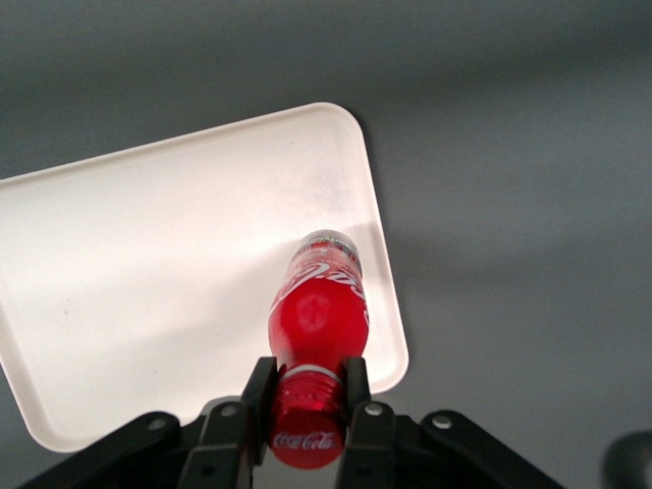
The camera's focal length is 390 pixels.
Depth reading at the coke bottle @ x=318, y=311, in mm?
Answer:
173mm
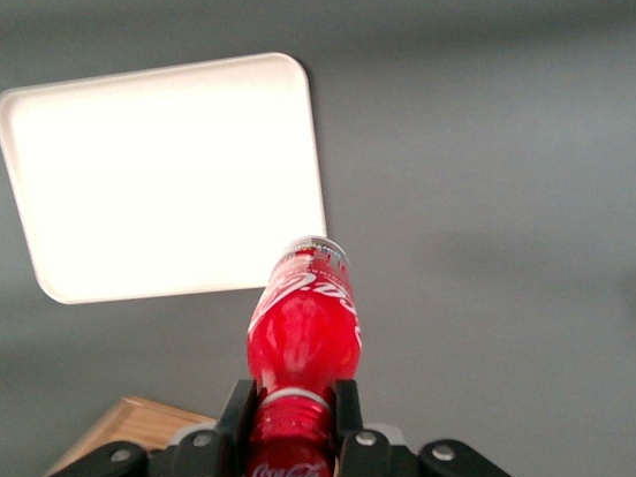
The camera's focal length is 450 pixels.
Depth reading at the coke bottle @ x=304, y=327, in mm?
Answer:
169mm
